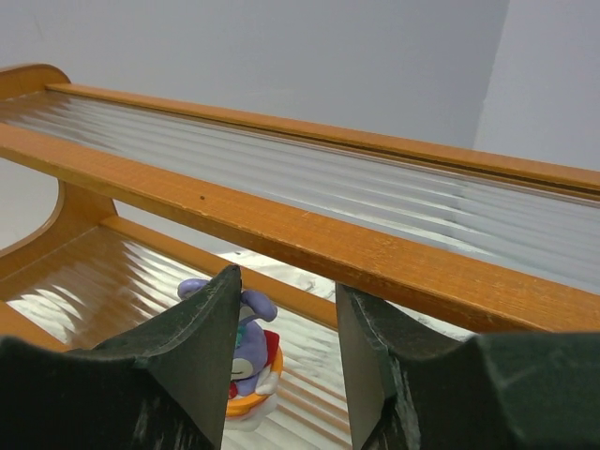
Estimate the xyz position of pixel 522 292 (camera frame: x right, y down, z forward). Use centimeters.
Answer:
(5.6, 1.7, 9.3)

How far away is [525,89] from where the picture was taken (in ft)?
1.415

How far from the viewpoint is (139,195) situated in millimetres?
146

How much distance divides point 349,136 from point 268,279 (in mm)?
149

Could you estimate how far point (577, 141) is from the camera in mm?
368

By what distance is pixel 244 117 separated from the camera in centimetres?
21.8

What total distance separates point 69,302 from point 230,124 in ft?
0.671

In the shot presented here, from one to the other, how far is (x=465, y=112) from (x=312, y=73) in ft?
0.747

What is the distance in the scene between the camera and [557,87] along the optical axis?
0.385 m

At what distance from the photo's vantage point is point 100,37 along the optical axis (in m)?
0.406

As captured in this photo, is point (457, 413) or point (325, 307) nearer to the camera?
point (457, 413)

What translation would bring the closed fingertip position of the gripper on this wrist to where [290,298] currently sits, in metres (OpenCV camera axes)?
(-0.003, 0.034, 0.128)

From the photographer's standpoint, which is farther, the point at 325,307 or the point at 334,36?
the point at 334,36

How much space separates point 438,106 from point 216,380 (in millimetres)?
502

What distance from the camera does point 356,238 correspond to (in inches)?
4.51

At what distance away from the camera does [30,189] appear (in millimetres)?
488

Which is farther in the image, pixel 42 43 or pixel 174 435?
pixel 42 43

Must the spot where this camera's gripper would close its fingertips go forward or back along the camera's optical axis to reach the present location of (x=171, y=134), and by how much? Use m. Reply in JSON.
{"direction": "forward", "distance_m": 0.061}

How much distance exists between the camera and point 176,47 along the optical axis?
0.422 metres

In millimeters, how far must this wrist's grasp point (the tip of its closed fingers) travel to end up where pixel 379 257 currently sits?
52

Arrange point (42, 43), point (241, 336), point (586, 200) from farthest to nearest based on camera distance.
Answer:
1. point (42, 43)
2. point (241, 336)
3. point (586, 200)

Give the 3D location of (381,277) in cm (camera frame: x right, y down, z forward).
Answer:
(2.2, 1.4, 10.1)

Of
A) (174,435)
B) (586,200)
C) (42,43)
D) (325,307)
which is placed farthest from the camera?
(42,43)

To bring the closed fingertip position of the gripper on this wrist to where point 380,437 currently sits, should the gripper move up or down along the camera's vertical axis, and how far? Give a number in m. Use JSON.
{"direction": "down", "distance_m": 0.023}

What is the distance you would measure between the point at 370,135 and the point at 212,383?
13.8 centimetres

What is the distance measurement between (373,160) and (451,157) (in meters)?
0.034

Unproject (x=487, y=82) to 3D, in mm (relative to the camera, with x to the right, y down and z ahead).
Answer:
(253, -197, 496)
